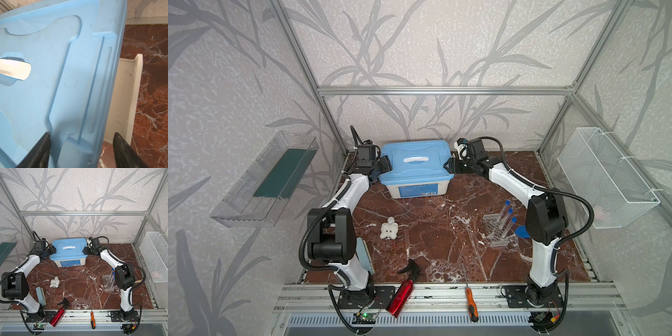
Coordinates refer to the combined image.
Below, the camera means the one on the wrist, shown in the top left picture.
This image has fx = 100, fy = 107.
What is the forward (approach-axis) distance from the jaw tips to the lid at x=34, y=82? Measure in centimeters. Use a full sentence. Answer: The along-axis distance from the fingertips to the lid at x=34, y=82 works out to 5.4cm.
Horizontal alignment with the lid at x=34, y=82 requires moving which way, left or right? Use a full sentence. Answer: Aligning the TCP with the lid at x=34, y=82 requires a shift to the left.
